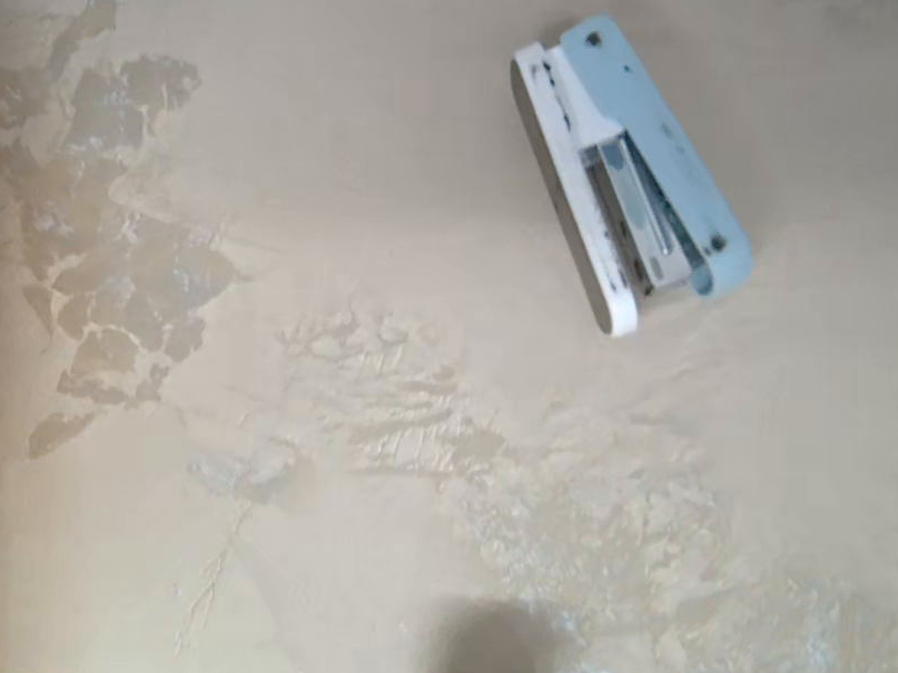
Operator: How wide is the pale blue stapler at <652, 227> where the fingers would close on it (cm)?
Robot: Best guess: 4.8 cm.
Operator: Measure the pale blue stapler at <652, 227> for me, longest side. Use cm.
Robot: Somewhere around 9.4 cm.
